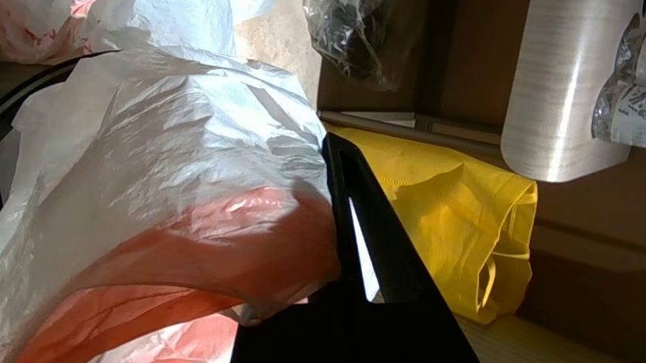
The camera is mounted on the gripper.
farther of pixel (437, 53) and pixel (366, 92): Pixel (437, 53).
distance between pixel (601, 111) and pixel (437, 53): 44.9 centimetres.
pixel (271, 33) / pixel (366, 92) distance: 20.8 centimetres.
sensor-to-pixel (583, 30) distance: 59.0 centimetres.
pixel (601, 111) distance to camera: 64.4 centimetres.
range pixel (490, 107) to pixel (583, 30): 41.4 centimetres.
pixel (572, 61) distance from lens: 59.5 centimetres.
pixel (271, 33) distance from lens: 75.2 centimetres.
